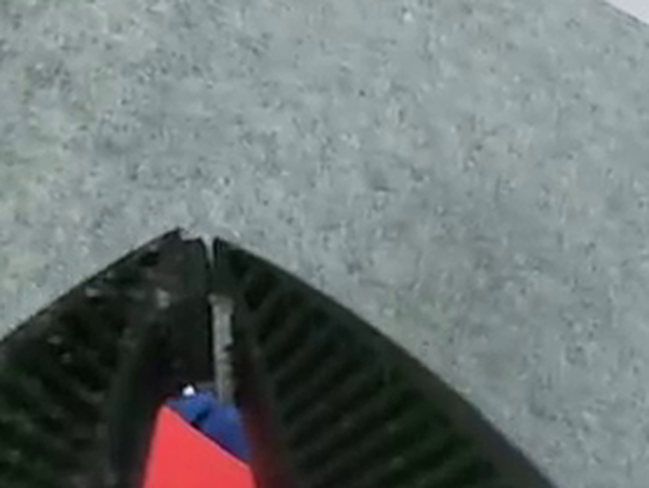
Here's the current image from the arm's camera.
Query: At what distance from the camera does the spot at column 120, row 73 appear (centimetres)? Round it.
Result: The spot at column 120, row 73 sits about 37cm away.
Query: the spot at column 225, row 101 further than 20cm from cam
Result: yep
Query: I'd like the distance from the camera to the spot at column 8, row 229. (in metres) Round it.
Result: About 0.34m from the camera.
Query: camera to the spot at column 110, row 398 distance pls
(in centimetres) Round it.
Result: It's 10cm away.
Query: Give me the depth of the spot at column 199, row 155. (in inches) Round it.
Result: It's roughly 15in from the lens.
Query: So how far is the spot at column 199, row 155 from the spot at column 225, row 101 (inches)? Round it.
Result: About 1in, straight-line.
